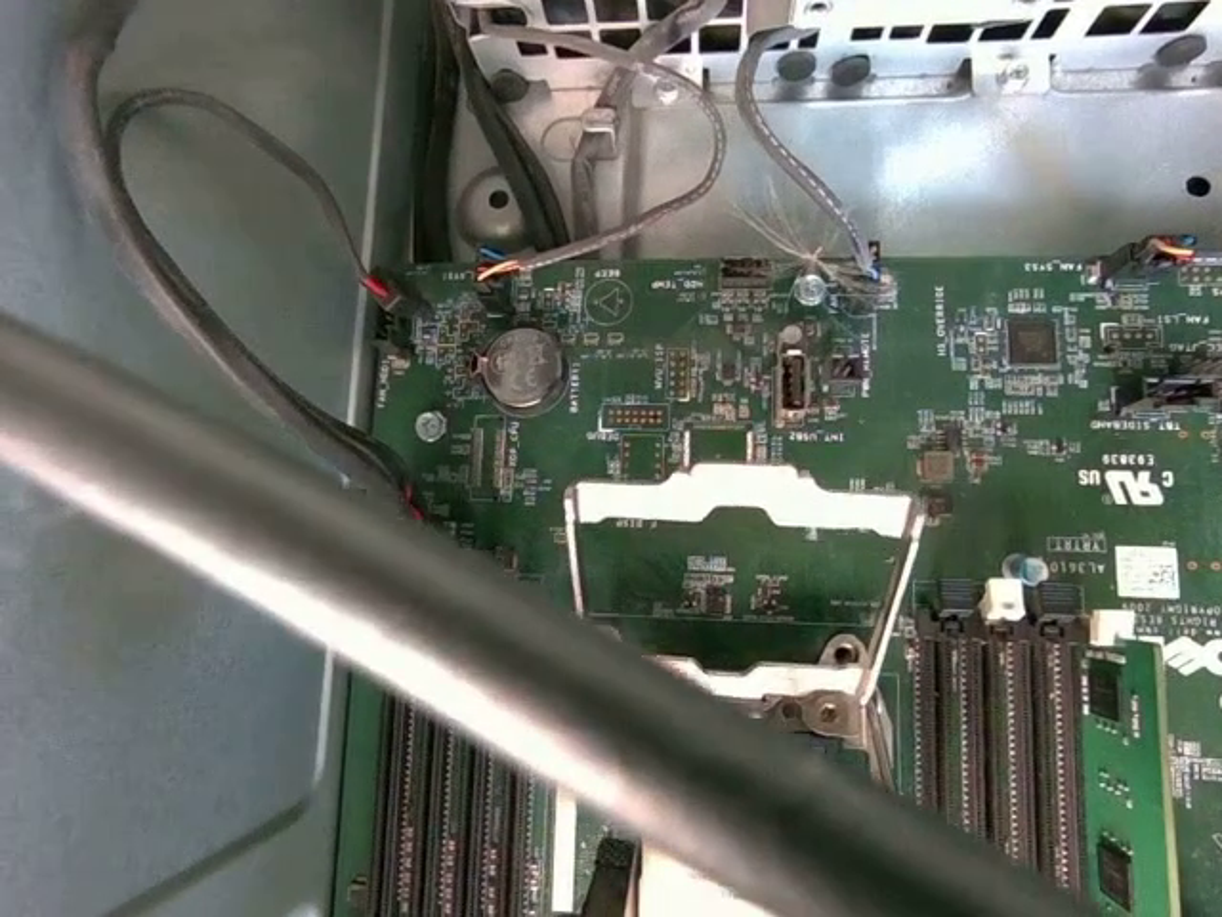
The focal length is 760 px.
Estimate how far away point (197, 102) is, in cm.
12.5
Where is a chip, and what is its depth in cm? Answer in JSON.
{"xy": [1028, 333], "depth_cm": 17.9}
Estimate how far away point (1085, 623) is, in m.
0.155
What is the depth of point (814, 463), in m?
0.181
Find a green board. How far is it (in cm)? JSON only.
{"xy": [969, 383], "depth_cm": 17.9}
